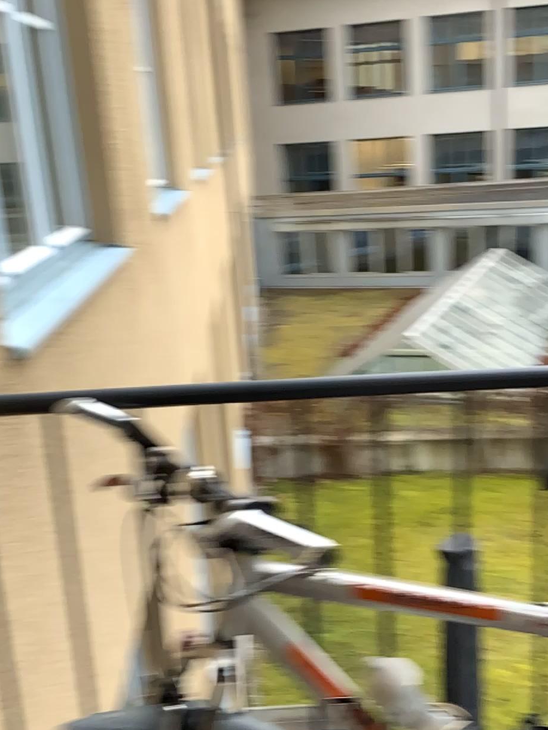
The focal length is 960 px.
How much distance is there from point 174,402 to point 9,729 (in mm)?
837

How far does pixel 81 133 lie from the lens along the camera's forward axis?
3.80 metres

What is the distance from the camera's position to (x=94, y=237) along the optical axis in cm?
386

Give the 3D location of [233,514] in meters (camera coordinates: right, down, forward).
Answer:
(-0.04, 0.16, 1.04)

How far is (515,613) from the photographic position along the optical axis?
1331mm

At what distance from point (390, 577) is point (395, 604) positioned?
0.04 m

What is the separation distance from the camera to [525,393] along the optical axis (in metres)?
1.44

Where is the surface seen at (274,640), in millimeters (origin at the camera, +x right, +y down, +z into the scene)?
(0, 372, 1273)

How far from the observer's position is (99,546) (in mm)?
3043

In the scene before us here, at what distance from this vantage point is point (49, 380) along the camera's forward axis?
2962mm

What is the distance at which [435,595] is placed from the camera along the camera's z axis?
1.27 m

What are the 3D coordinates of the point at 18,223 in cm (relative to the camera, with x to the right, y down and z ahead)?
(-102, -56, 390)

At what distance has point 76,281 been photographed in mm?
3093

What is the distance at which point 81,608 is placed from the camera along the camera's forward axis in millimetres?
2773
